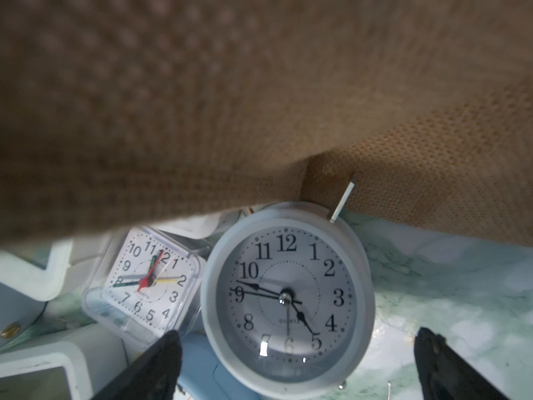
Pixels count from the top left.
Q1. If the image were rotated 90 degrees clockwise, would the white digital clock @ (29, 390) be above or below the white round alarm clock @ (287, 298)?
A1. Above

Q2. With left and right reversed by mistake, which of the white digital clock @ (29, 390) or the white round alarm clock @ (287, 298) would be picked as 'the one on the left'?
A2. The white round alarm clock

